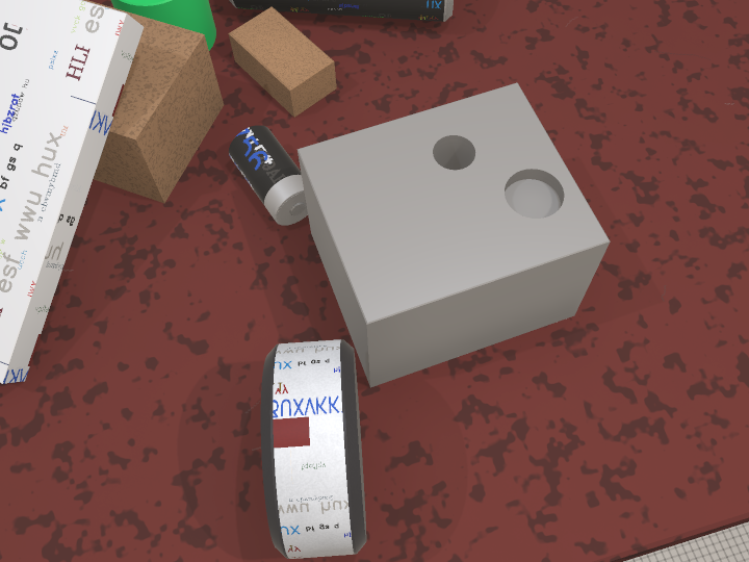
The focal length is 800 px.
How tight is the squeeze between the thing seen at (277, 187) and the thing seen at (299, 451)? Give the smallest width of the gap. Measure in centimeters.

About 8.9 cm.

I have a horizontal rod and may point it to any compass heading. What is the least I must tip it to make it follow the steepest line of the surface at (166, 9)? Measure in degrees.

About 90 degrees.

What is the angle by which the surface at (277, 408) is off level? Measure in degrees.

About 6 degrees.

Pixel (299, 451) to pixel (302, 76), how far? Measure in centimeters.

About 23.3 cm.

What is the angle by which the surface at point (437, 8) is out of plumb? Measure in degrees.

About 5 degrees.

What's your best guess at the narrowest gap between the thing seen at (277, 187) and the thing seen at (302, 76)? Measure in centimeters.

About 2.3 cm.

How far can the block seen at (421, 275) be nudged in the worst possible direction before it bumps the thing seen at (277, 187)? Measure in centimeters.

About 0.8 cm.

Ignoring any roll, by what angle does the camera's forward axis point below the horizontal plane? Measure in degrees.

About 63 degrees.

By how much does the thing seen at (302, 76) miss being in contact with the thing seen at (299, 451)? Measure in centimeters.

About 16.2 cm.

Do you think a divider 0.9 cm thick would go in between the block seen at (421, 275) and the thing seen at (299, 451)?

No.

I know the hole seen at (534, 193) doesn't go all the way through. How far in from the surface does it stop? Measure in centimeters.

About 0.8 cm.

